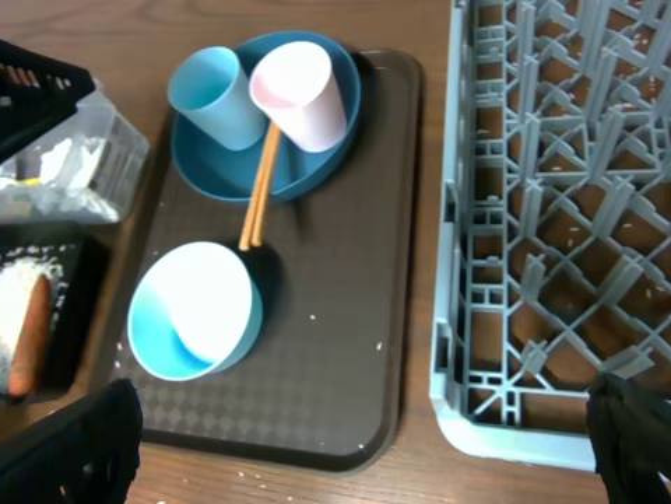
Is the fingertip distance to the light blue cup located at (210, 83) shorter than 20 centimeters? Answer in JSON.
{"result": false}
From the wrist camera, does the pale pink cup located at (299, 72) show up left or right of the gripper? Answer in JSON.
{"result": "left"}
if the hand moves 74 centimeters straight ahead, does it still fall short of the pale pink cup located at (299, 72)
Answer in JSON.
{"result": false}
